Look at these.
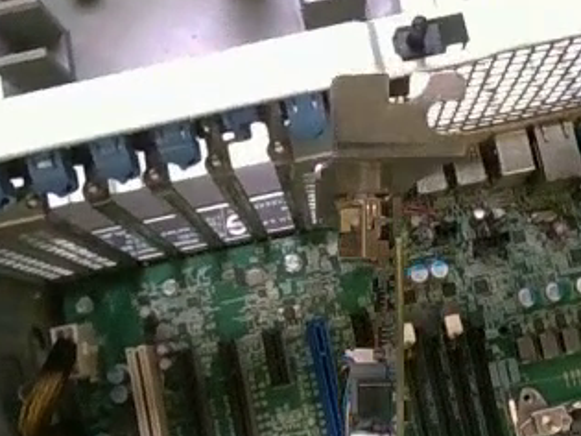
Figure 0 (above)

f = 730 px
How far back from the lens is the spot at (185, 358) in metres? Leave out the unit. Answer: 0.326
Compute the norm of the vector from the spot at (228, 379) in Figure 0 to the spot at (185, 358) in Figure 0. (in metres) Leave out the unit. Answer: 0.021
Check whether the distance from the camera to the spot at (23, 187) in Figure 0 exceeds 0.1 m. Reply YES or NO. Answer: YES
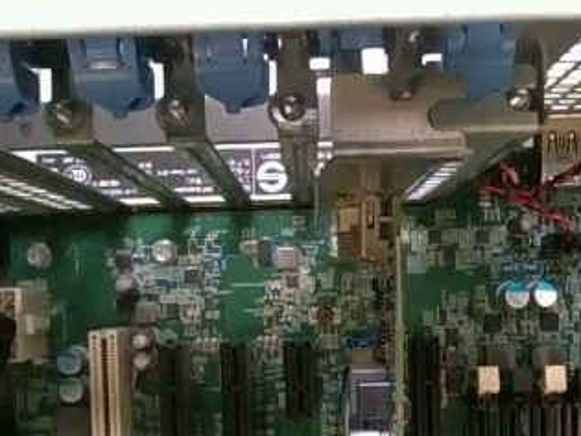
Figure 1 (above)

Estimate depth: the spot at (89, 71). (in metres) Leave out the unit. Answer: 0.123
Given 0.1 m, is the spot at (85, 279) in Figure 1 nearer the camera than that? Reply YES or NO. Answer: NO
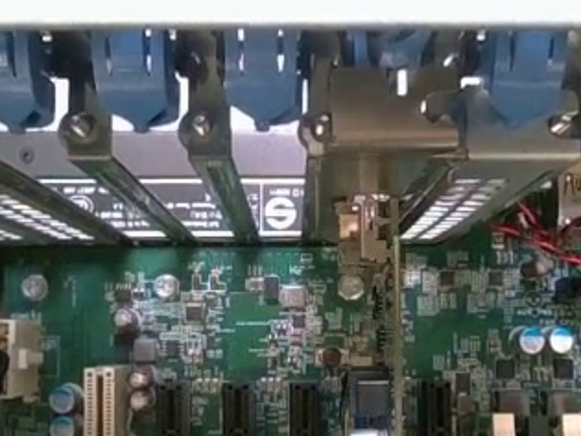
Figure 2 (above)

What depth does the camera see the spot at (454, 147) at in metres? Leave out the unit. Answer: 0.126
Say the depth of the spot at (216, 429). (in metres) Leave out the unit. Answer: 0.223
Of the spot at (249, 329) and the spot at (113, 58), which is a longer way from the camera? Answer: spot at (249, 329)
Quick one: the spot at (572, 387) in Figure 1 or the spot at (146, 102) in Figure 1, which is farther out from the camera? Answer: spot at (572, 387) in Figure 1
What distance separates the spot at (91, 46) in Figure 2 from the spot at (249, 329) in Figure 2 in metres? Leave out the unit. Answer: 0.133
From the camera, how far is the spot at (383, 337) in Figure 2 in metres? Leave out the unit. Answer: 0.228
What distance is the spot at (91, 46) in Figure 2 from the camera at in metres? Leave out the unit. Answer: 0.113
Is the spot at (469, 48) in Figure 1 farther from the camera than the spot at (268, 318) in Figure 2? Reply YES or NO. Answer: NO
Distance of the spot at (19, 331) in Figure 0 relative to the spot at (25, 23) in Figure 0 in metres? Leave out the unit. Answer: 0.148
